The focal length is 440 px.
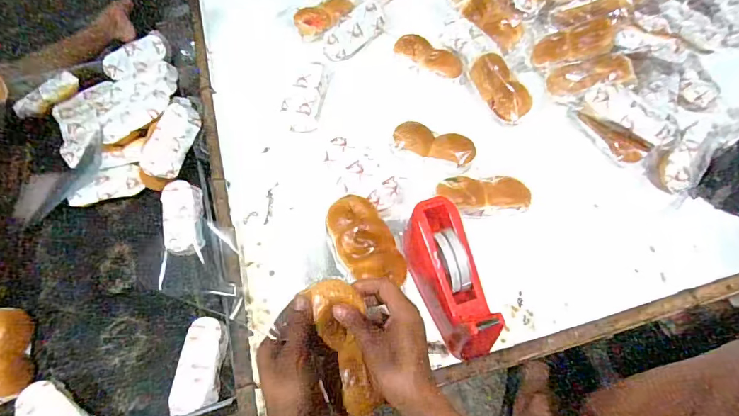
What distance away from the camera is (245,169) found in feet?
2.45

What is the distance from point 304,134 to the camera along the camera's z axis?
791 mm

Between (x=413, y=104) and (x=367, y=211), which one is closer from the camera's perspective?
(x=367, y=211)

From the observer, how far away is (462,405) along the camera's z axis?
0.80m

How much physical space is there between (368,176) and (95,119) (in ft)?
2.19

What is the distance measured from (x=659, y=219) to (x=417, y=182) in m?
0.41

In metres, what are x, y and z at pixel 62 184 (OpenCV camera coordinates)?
(-0.626, -0.048, 0.901)

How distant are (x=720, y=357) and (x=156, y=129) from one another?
0.89 m

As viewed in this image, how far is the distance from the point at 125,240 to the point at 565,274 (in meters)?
0.79

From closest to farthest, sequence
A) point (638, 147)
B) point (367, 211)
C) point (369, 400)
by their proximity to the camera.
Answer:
point (369, 400) < point (367, 211) < point (638, 147)

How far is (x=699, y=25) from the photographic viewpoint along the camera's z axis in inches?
36.58

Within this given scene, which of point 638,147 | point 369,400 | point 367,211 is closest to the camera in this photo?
point 369,400

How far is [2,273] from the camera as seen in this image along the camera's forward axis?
75.4 centimetres

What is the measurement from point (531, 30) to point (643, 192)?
0.41 m

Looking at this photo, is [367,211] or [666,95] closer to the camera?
[367,211]

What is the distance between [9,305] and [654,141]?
1.10 meters

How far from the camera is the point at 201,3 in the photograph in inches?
38.75

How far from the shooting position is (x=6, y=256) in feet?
2.53

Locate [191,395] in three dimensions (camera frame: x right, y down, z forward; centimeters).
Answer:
(-25.8, 27.1, 63.7)

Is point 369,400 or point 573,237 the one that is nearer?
point 369,400

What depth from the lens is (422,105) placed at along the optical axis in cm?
86.4

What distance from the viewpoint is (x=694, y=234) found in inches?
27.32

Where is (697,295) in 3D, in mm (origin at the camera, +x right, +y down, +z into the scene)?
(483, 129, 636)
